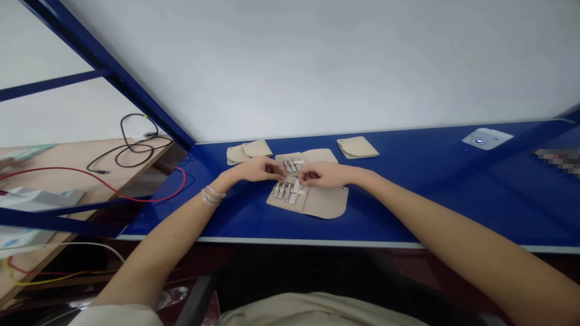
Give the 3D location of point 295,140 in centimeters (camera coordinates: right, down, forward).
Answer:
(1.7, -9.9, 47.9)

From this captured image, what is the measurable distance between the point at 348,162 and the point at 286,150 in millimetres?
174

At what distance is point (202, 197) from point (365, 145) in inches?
16.86

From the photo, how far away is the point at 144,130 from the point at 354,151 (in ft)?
2.293

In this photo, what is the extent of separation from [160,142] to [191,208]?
1.353 ft

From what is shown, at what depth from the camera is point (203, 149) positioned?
59.3cm

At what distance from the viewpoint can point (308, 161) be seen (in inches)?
15.53

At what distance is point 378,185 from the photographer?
263 mm

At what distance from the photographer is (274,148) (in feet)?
1.475

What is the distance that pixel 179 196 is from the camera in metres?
0.368

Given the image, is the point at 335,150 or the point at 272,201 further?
the point at 335,150

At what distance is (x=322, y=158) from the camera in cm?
40.4

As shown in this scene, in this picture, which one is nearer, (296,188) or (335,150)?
(296,188)

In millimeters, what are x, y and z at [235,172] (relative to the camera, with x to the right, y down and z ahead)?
(-114, 27, 293)

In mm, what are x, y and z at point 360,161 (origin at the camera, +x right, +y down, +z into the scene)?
(181, -5, 399)

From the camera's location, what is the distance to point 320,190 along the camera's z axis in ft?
1.063

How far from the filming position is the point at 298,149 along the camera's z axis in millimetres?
436

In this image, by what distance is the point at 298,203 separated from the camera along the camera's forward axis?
0.304 meters

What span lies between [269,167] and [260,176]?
73 mm

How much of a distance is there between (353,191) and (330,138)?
229 mm
